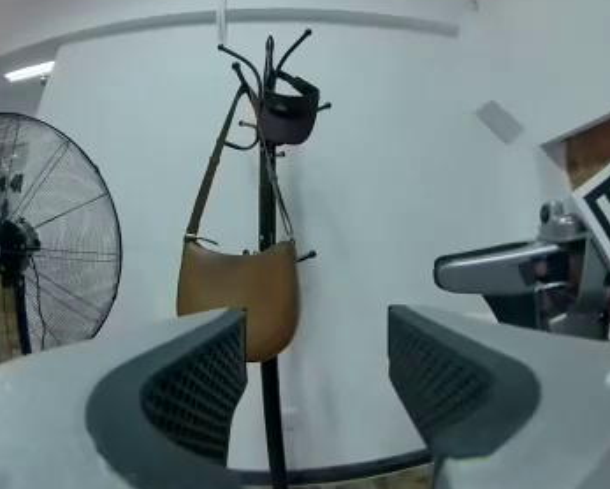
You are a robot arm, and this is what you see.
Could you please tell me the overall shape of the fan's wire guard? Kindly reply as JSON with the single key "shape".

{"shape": "round"}

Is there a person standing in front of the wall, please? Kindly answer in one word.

No

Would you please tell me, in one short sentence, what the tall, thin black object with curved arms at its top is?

It is a coat stand.

Guess how far pixel (152, 136) is from the lens.

991 millimetres

